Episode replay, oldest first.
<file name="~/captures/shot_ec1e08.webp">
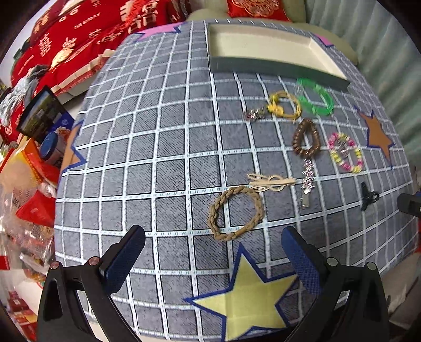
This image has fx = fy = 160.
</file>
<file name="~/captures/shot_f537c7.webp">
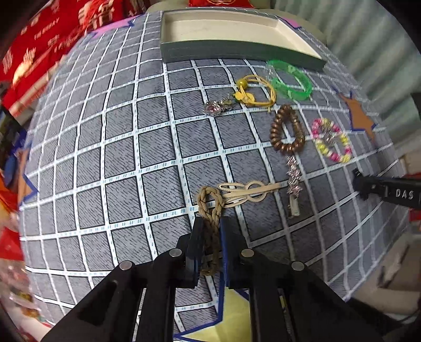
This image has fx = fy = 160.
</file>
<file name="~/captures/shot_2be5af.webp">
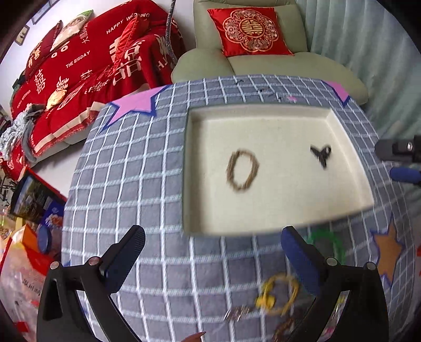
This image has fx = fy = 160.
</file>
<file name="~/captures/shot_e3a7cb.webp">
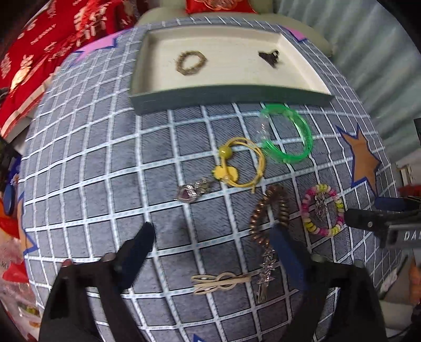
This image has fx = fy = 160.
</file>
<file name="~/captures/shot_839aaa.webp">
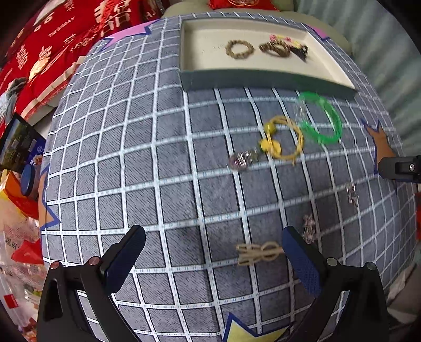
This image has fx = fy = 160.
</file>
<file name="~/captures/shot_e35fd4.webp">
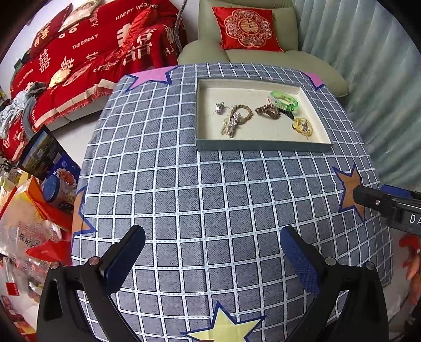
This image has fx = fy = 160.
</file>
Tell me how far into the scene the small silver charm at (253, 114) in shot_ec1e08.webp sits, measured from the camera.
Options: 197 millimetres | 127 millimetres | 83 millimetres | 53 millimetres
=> 197 millimetres
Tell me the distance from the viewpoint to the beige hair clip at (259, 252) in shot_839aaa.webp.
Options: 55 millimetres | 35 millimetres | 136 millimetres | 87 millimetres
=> 136 millimetres
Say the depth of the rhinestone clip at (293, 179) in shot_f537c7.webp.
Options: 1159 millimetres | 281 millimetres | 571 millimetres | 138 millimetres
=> 138 millimetres
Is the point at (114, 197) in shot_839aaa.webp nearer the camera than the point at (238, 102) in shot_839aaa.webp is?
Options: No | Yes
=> Yes
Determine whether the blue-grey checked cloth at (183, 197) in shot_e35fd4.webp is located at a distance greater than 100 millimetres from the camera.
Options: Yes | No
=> Yes
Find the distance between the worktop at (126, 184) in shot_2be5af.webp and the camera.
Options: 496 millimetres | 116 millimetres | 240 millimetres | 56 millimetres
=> 240 millimetres
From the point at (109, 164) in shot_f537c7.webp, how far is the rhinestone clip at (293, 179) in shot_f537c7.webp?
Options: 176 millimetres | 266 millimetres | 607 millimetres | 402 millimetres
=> 176 millimetres
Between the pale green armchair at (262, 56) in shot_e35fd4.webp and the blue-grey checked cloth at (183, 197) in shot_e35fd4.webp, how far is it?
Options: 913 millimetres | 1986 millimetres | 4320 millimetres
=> 913 millimetres
